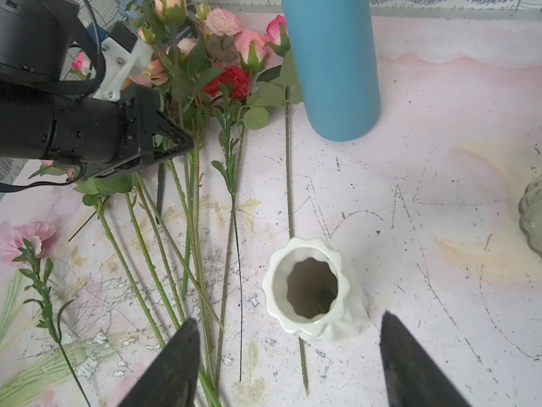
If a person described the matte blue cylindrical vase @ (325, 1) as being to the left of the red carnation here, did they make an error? yes
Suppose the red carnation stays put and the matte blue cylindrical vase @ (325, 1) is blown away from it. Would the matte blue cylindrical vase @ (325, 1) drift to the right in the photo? yes
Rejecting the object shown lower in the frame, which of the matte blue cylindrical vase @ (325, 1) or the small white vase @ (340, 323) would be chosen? the matte blue cylindrical vase
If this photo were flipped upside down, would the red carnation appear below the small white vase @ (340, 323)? yes
